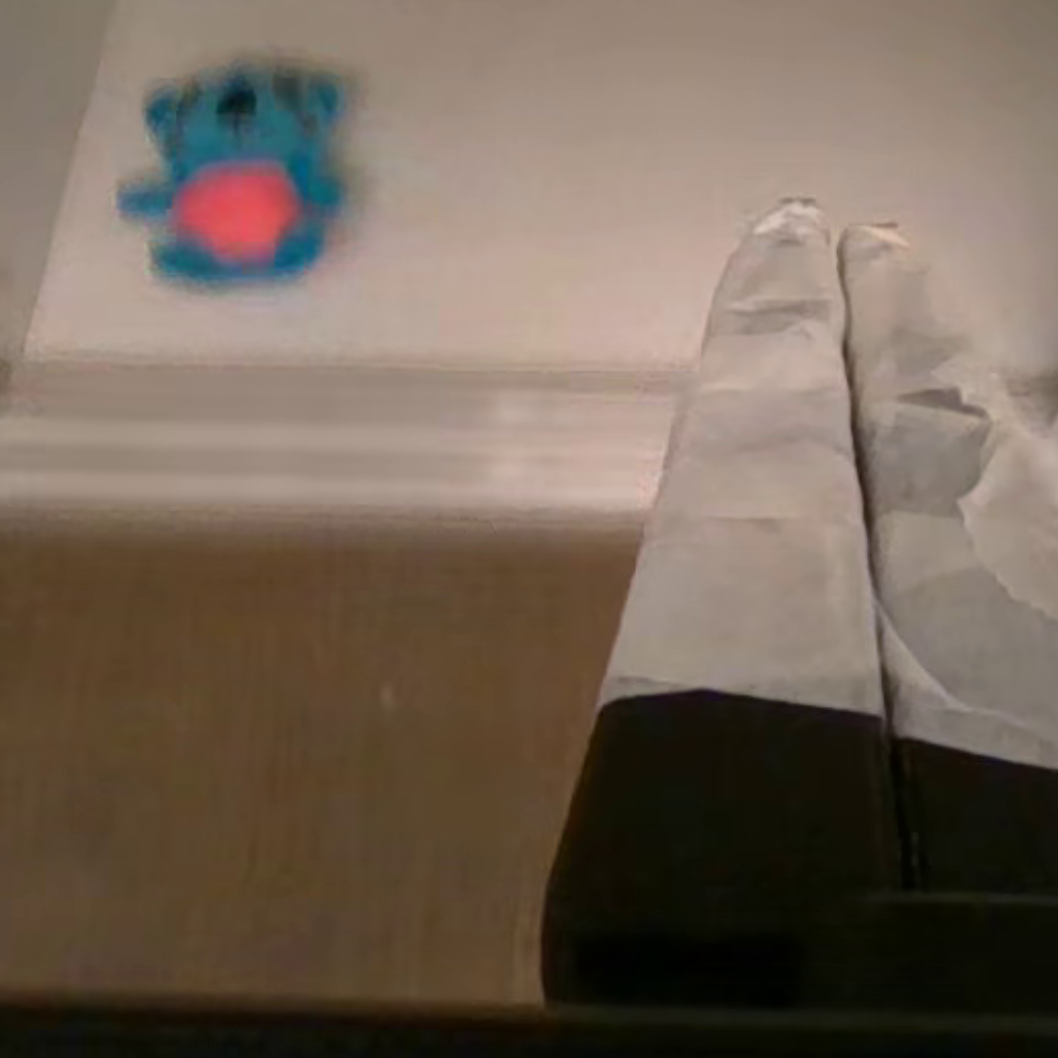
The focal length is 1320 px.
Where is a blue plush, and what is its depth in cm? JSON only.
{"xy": [240, 115], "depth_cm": 94.8}
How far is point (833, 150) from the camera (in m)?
1.00
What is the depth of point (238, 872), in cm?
88.5
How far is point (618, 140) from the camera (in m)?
1.01
